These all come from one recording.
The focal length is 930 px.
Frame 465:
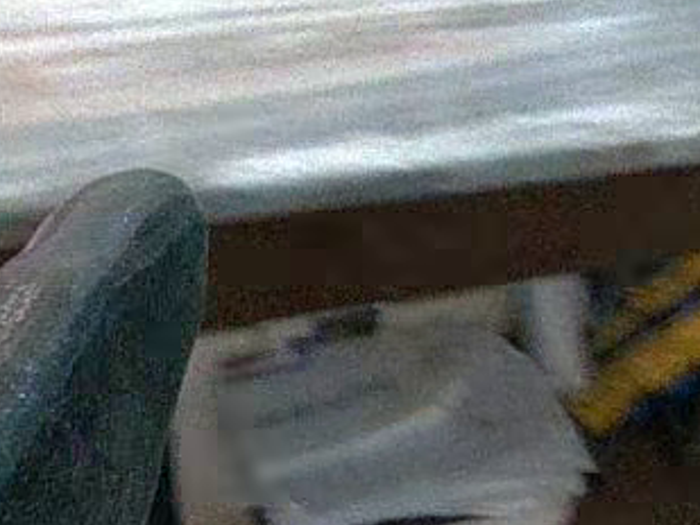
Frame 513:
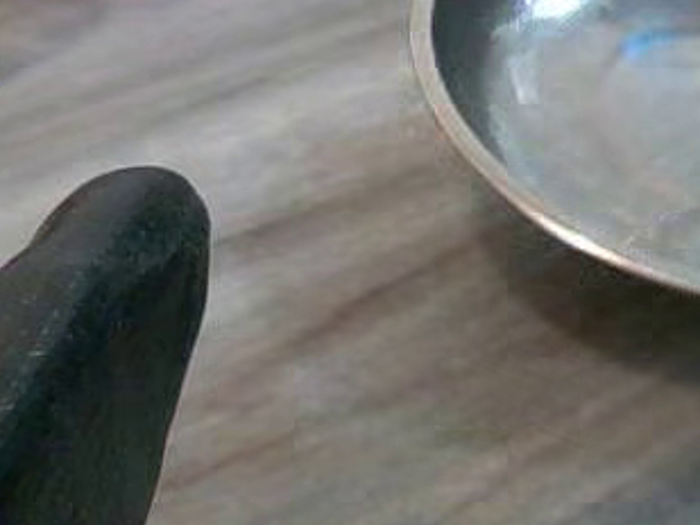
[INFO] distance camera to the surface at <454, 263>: 218mm
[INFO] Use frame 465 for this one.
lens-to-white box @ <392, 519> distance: 818mm
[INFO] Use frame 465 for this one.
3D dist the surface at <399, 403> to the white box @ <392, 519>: 108mm
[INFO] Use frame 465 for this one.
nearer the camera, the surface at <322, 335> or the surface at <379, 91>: the surface at <379, 91>
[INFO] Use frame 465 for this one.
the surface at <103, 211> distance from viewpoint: 89mm
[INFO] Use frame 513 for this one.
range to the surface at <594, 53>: 245mm
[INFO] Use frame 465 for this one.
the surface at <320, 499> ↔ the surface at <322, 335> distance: 175mm
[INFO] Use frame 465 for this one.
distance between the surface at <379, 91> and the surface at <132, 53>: 127mm
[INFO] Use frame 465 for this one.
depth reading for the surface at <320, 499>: 811mm
